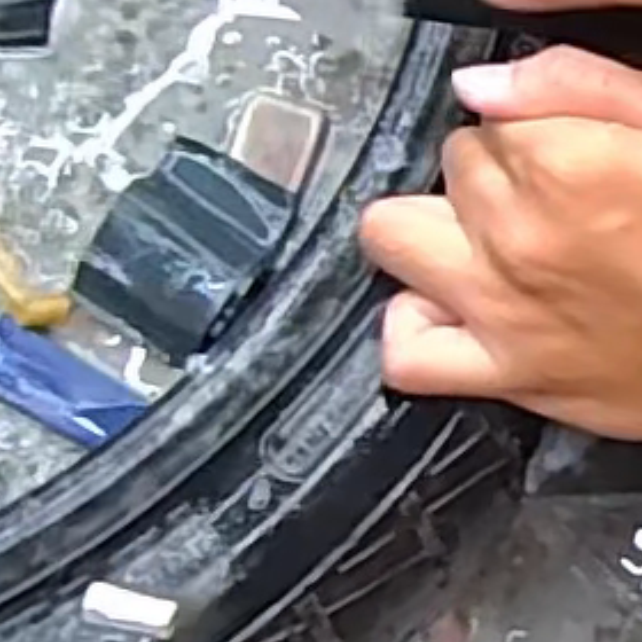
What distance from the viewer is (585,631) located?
1.890 feet

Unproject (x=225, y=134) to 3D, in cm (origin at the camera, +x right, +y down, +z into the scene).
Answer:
(-4.7, -9.2, 64.9)

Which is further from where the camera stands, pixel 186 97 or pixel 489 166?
pixel 186 97

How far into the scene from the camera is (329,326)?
365mm

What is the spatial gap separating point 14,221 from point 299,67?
159 mm

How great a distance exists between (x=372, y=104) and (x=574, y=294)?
34.4 centimetres

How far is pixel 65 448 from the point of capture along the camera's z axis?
2.022 feet

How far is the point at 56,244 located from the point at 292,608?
0.333 metres

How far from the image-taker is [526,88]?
32.8 cm

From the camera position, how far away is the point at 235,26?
668mm

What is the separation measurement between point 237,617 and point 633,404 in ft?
0.387

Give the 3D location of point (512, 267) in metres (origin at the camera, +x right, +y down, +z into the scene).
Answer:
(0.047, -0.013, 0.325)

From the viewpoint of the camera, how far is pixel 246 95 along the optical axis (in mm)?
652

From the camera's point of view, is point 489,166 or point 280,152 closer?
point 489,166

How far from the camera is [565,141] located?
318 millimetres

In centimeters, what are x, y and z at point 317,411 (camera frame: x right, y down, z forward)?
(-0.1, 2.4, 35.8)

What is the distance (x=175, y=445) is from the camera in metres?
0.366

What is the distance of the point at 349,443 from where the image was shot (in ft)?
1.168

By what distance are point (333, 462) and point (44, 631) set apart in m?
0.086

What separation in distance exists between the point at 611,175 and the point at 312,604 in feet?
0.450
